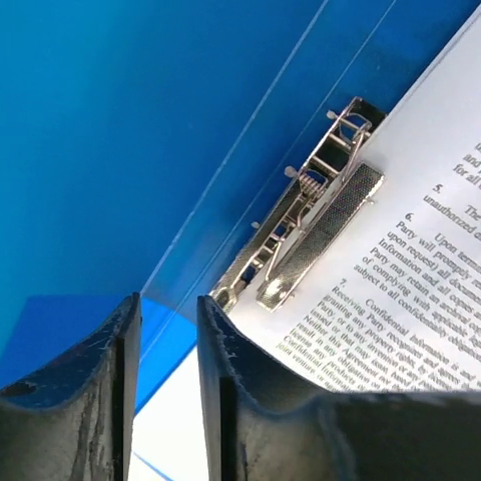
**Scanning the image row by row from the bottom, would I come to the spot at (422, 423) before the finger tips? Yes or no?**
Yes

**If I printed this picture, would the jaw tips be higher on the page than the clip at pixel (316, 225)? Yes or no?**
No

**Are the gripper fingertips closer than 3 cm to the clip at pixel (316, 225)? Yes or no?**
No

